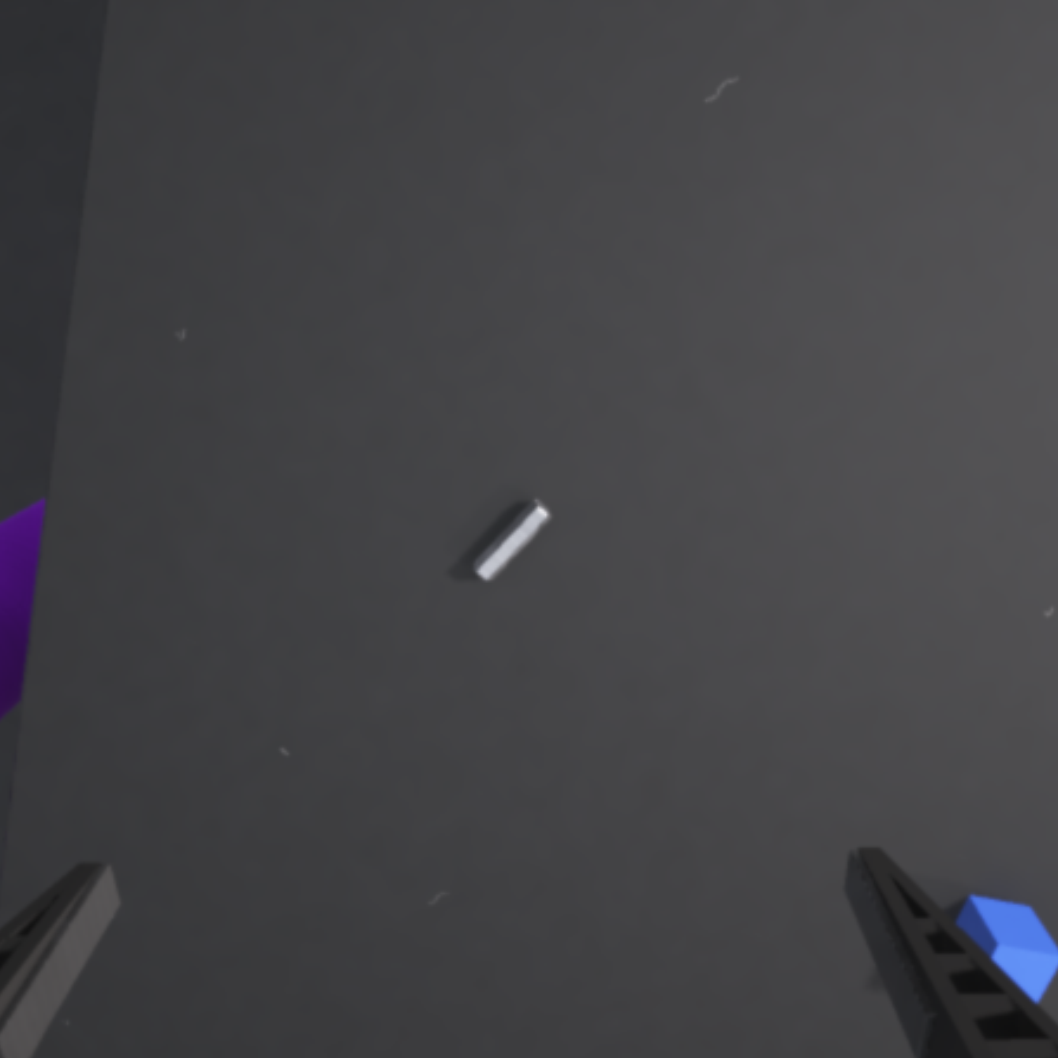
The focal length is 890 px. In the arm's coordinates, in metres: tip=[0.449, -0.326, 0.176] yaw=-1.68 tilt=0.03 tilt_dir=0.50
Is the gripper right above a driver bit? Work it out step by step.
Driver bit: pixel (512, 540)
Where the gripper would land: (533, 452)
Gap right in the picture: about -0.009 m
Gap up in the picture: about -0.032 m
Picture right, in the arm's axes = (cos(yaw), sin(yaw)) = (cos(-1.68), sin(-1.68)) = (-0.109, -0.994)
Picture up, in the arm's axes = (-sin(yaw), cos(yaw)) = (0.994, -0.109)
Move = gap right * picture right + gap up * picture up = -0.009 * (-0.109, -0.994) + (-0.032) * (0.994, -0.109) = (-0.031, 0.012) m
New position = tip + move = (0.449, -0.326) + (-0.031, 0.012) = (0.418, -0.314) m
Distance to move = sqrt((-0.031)^2 + 0.012^2) = 0.033 m
Lined up (within 0.02 m)? 0.033 >= 0.02, so no
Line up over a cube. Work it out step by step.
Cube: pixel (1011, 940)
Where the gripper would land: (533, 452)
Gap right in the picture: about 0.204 m
Gap up in the picture: about -0.211 m
Picture right, in the arm's axes = (cos(yaw), sin(yaw)) = (cos(-1.68), sin(-1.68)) = (-0.109, -0.994)
Picture up, in the arm's axes = (-sin(yaw), cos(yaw)) = (0.994, -0.109)
Move = gap right * picture right + gap up * picture up = 0.204 * (-0.109, -0.994) + (-0.211) * (0.994, -0.109) = (-0.232, -0.180) m
New position = tip + move = (0.449, -0.326) + (-0.232, -0.180) = (0.217, -0.506) m
Distance to move = sqrt((-0.232)^2 + (-0.180)^2) = 0.294 m
Lined up before the move (within 0.02 m)? 0.294 >= 0.02, so no
